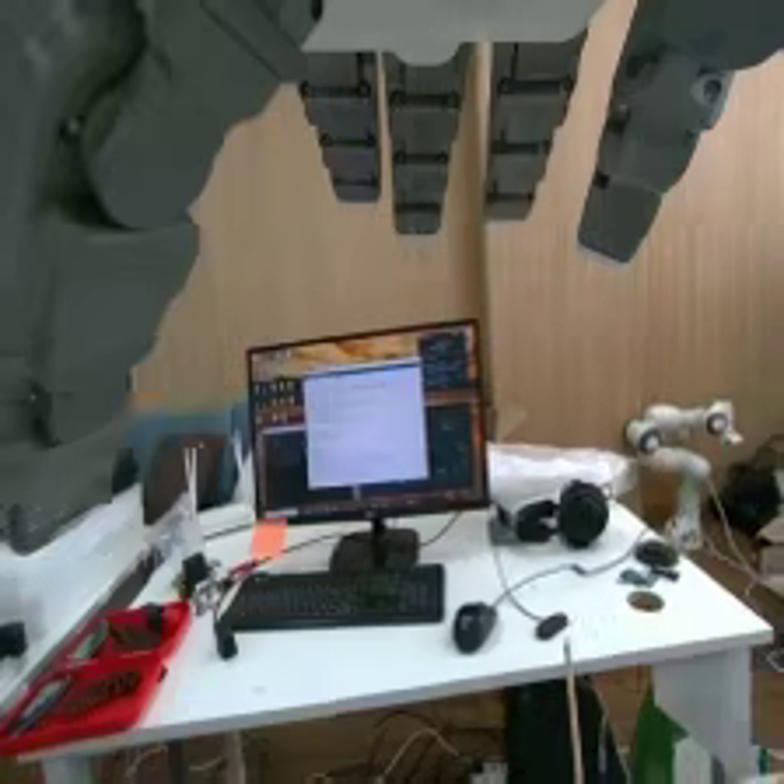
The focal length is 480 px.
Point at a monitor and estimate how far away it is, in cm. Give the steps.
Position in the image: (376, 428)
Edge pixels: (253, 454), (483, 437)
Size in pixels = sqrt((483 - 253)^2 + (454 - 437)^2) = 231 px
Actual size ≈ 51.6 cm
Depth = focal length * actual size / size in pixels = 480 * 51.6 / 231 = 107.2 cm
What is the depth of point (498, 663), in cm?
74.7
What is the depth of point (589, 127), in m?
2.477
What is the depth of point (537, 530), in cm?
106.5
